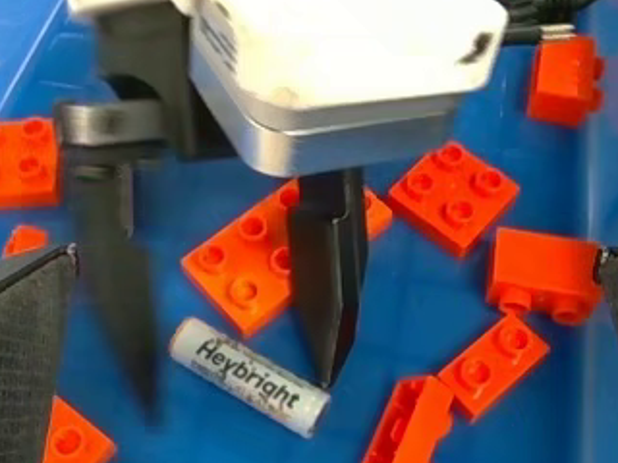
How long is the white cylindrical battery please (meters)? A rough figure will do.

0.05 m.

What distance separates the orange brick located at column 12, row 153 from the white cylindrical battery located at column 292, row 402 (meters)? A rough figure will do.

0.12 m.

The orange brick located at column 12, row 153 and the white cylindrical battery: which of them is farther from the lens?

The orange brick.

